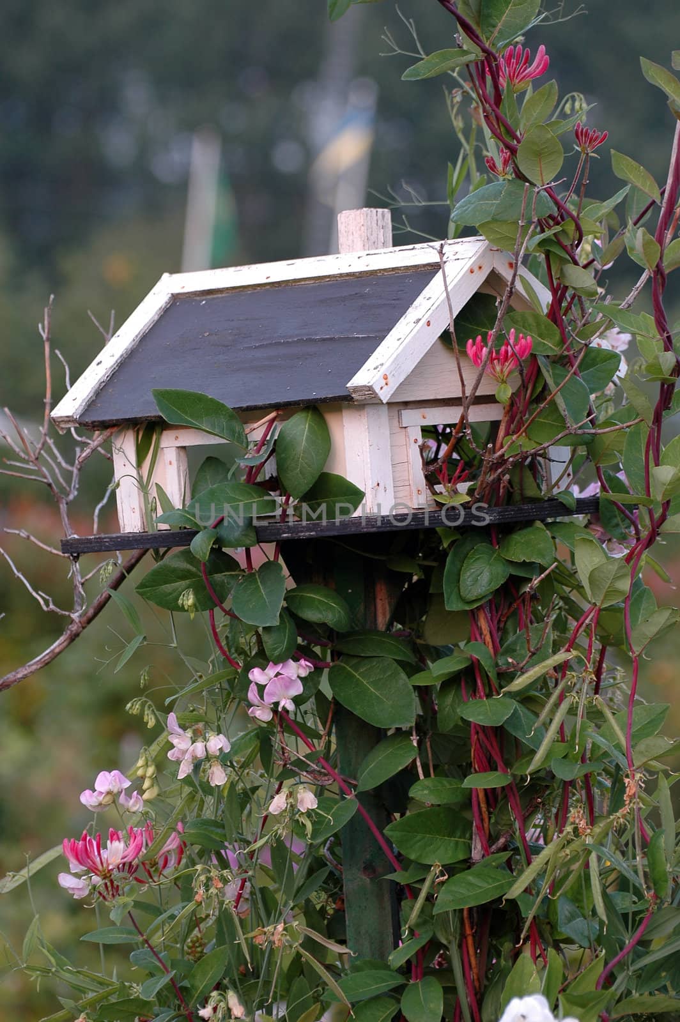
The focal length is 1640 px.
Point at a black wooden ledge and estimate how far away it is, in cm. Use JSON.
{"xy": [347, 526], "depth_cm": 113.7}
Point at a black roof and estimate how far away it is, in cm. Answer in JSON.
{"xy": [259, 343], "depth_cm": 122.8}
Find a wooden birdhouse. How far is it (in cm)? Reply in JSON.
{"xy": [301, 357], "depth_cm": 119.5}
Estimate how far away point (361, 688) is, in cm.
117.7
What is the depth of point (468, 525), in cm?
115.8
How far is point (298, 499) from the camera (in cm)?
116.0
